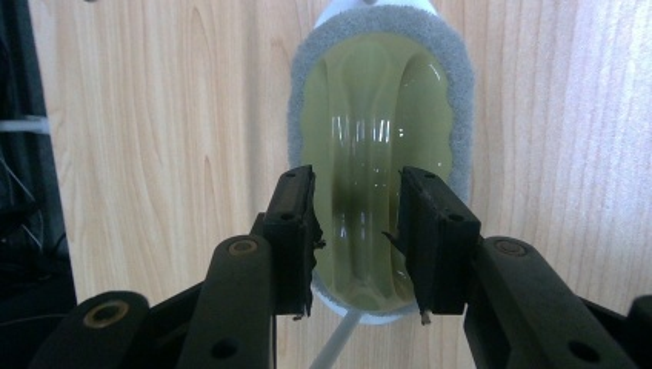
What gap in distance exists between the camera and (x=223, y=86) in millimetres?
217

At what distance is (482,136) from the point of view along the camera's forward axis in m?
0.16

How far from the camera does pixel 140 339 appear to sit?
54mm

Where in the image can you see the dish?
[377, 116]

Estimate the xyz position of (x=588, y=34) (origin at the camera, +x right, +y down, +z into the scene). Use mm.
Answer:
(111, -63, 138)

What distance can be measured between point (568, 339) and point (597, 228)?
0.13 m

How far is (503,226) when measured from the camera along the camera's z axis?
166 mm

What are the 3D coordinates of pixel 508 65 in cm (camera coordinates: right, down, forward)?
(8.5, -5.5, 15.2)

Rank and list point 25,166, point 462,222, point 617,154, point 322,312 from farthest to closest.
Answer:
1. point 25,166
2. point 322,312
3. point 617,154
4. point 462,222

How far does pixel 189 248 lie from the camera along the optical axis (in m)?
0.26

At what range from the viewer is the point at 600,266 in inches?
5.98

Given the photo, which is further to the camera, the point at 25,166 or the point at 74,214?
the point at 25,166

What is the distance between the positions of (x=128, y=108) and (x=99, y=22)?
6.7 cm

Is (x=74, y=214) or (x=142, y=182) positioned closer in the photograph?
(x=142, y=182)

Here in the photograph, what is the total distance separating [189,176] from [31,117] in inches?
51.33

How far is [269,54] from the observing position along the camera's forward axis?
19.9 cm

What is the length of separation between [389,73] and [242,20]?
14.1cm

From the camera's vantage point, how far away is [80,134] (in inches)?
11.23
